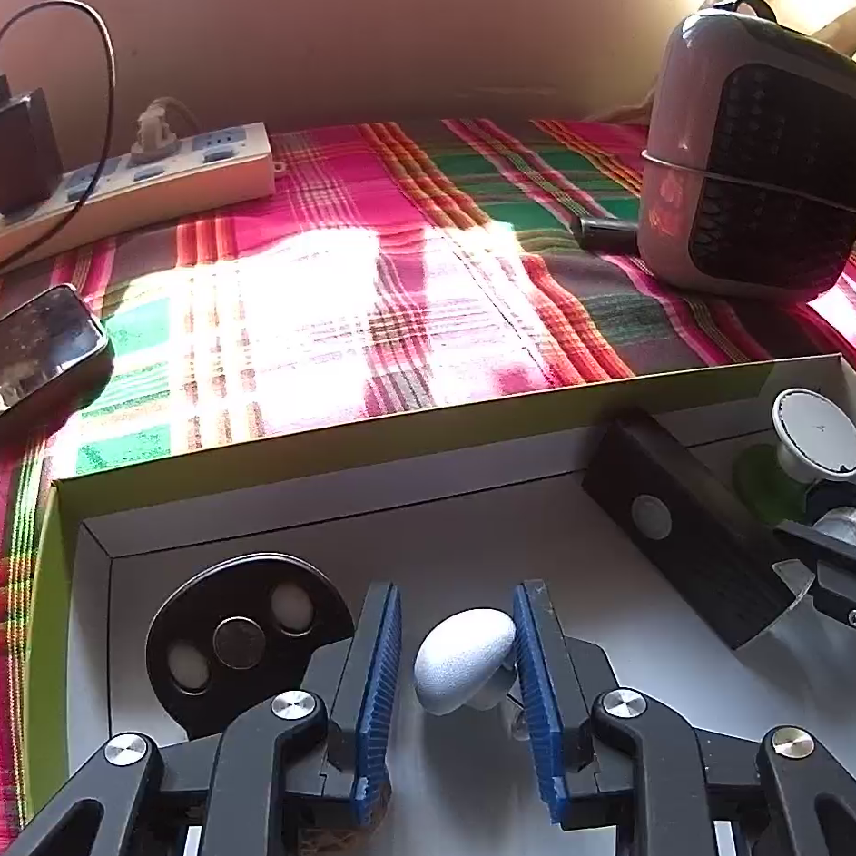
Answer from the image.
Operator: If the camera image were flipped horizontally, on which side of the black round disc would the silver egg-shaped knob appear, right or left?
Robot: left
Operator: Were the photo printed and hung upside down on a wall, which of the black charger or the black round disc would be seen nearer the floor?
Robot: the black charger
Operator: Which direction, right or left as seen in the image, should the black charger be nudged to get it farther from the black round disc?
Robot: left
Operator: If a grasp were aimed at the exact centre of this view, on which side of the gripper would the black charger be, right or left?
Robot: left
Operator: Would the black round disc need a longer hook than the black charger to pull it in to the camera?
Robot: no
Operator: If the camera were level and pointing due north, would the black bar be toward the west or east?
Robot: east
